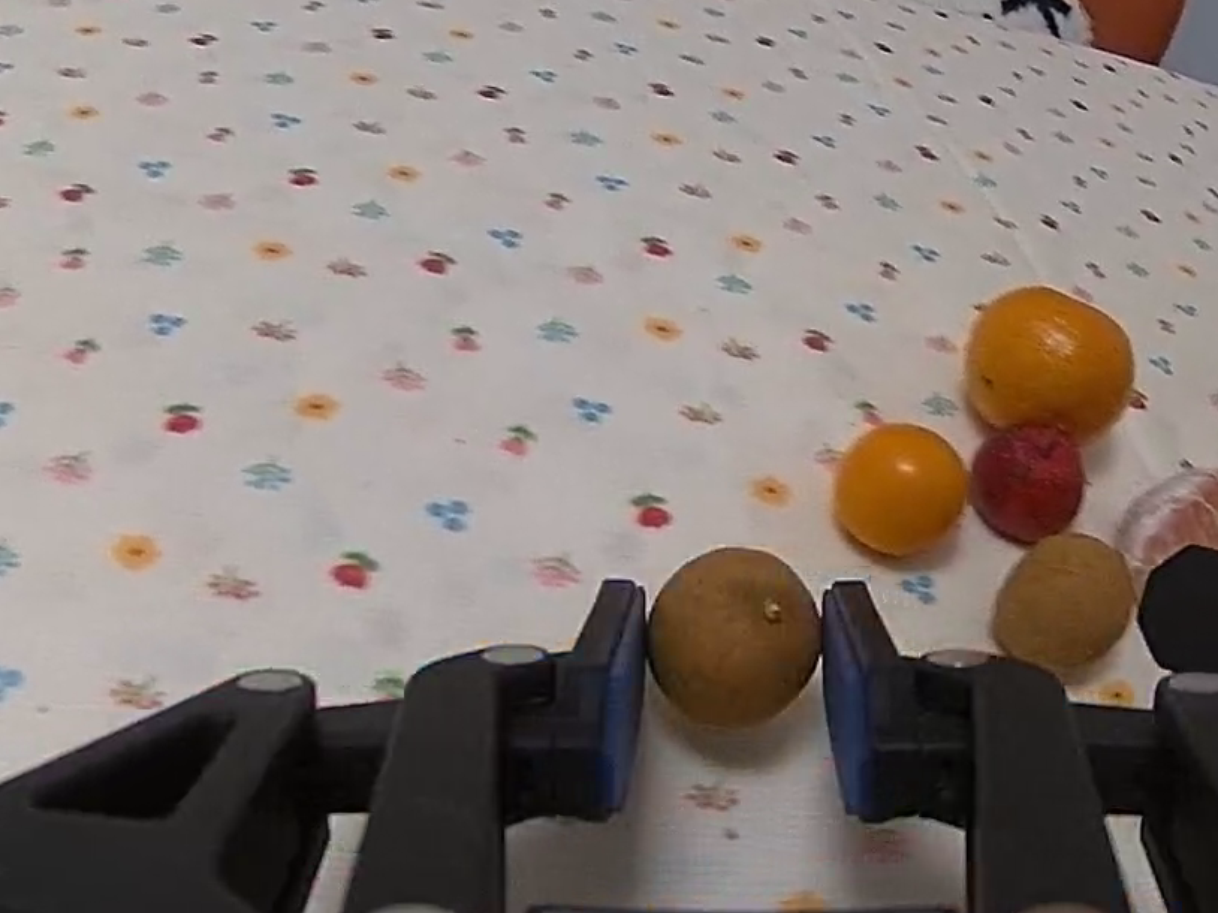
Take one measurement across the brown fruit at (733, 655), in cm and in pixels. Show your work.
Actual span ≈ 2.5 cm
Edge pixels: (733, 548), (733, 726)
Span in the image = 726 - 548 = 178 px
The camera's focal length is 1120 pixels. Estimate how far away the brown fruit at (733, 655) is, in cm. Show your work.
Distance = focal length * actual span / span in the image = 1120 * 2.5 / 178 = 15.7 cm
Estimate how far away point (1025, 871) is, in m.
0.066
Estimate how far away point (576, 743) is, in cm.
10.0
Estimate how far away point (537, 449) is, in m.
0.207
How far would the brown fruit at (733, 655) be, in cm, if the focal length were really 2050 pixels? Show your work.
Distance = focal length * actual span / span in the image = 2050 * 2.5 / 178 = 28.8 cm
